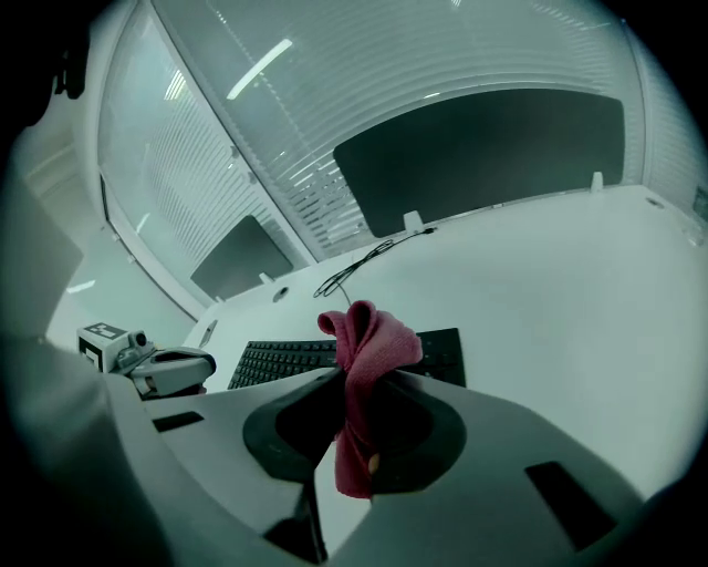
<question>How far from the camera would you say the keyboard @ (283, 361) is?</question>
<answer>26.0 cm.</answer>
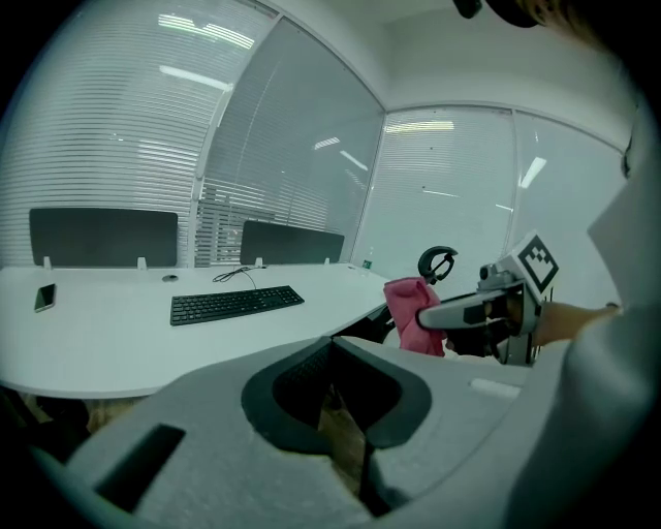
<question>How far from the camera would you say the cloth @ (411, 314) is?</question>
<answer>17.7 cm.</answer>
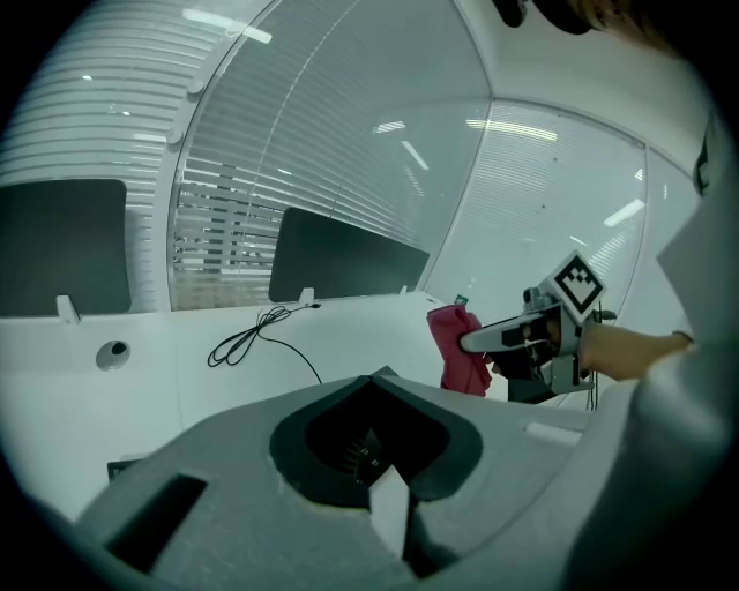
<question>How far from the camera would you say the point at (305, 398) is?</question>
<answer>6.7 cm.</answer>
